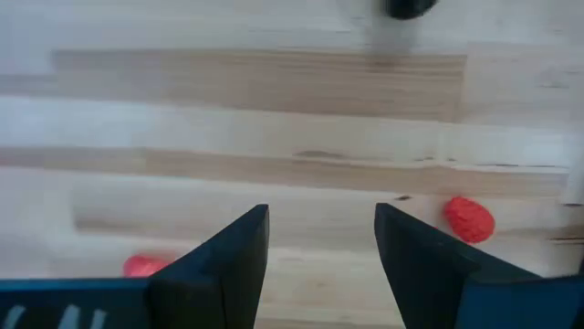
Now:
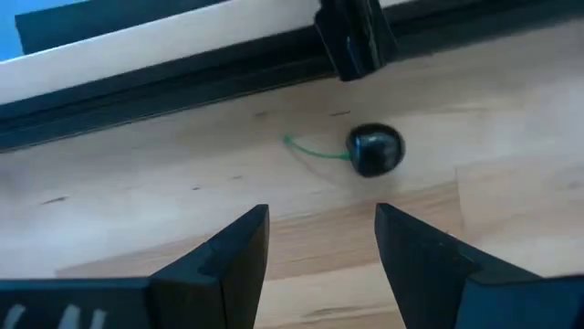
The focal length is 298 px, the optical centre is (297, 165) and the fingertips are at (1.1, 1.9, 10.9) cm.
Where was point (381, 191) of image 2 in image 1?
[398, 47]
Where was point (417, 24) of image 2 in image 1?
out of view
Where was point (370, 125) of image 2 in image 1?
out of view
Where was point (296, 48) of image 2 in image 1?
out of view
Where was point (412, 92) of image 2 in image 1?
out of view
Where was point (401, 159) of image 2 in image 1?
[432, 5]
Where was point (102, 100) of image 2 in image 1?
out of view
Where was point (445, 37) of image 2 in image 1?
out of view
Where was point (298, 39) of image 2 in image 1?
out of view
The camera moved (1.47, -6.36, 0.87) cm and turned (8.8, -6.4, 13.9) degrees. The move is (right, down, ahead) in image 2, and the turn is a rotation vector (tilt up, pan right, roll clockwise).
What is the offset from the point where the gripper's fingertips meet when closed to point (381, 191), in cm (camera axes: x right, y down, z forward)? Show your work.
Same point in image 1: (398, 47)
Lens distortion: small
Without the rotation = (398, 47) rotated by (-8.8, 6.4, -13.9) degrees = (404, 69)
Disparity in y = 69 − 191 = -122 px
Pixels from centre = 69 − 165 = -96 px
Depth = (focal length × move down − pixels from centre × move ahead) / disparity = (298 × (-6.36) − (-96) × 0.87) / (-122) = (-1895.28 − (-83.52)) / (-122) = -1811.76 / (-122) = 14.9 cm
Right of the camera = (x − centre x) × depth / focal length = (381 − 297) × 14.9 / 298 = 4.2 cm
Down from the camera = (y − centre y) × depth / focal length = (191 − 165) × 14.9 / 298 = 1.3 cm
From the fingertips = (right, down, depth) − fingertips = (4.2, 1.3, 14.9) − (1.1, 1.9, 10.9) = (3.1, -0.6, 4.0) cm
Would closing now pinch that exact spot? no
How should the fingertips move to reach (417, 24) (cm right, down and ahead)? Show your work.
Same point in image 1: out of view, so can't triangulate
Estimated depth ≈ 11.8 cm
Right of the camera = (x − centre x) × depth / focal length = (417 − 297) × 11.8 / 298 = 4.8 cm
Down from the camera = (y − centre y) × depth / focal length = (24 − 165) × 11.8 / 298 = -5.6 cm
From the fingertips = (right, down, depth) − fingertips = (4.8, -5.6, 11.8) − (1.1, 1.9, 10.9) = (3.7, -7.5, 0.9) cm
Would closing now pinch that exact spot? no
